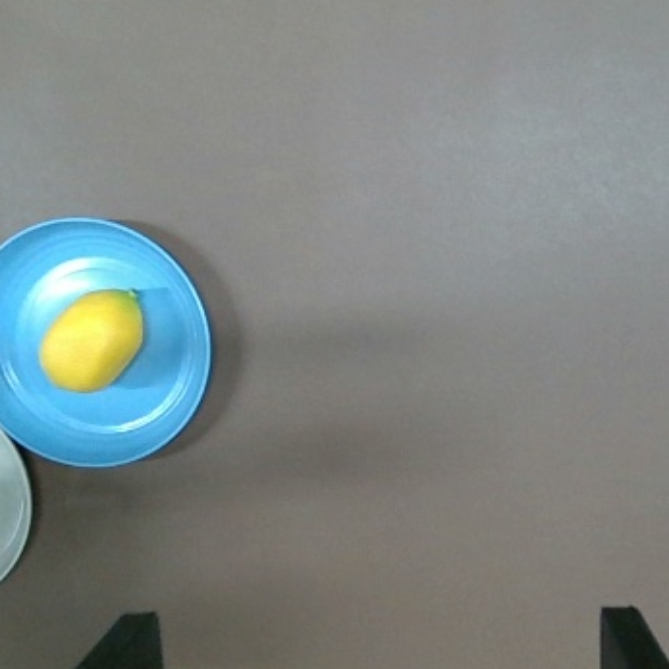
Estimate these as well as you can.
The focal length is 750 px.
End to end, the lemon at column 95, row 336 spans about 8 centimeters.
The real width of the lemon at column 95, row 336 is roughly 6 centimeters.
